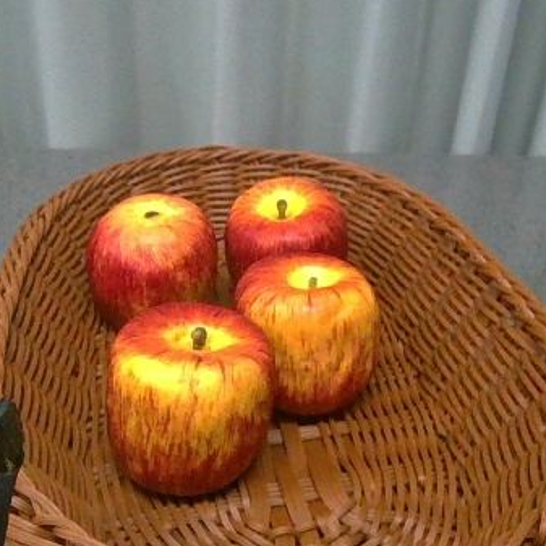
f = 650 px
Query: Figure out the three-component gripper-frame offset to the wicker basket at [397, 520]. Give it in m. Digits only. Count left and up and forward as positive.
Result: [-0.058, -0.137, 0.088]
